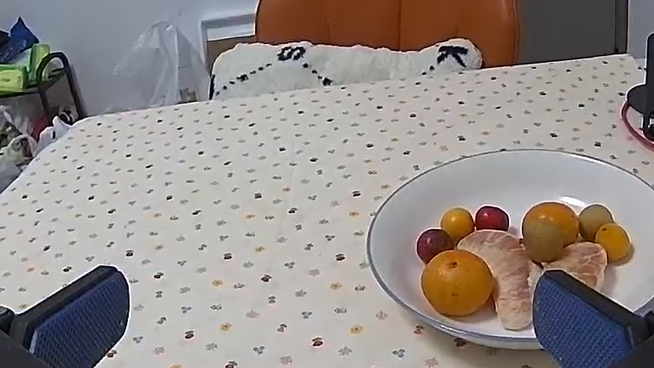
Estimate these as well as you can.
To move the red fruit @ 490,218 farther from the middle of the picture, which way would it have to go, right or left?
Right
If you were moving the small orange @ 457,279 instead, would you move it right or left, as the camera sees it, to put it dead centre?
Left
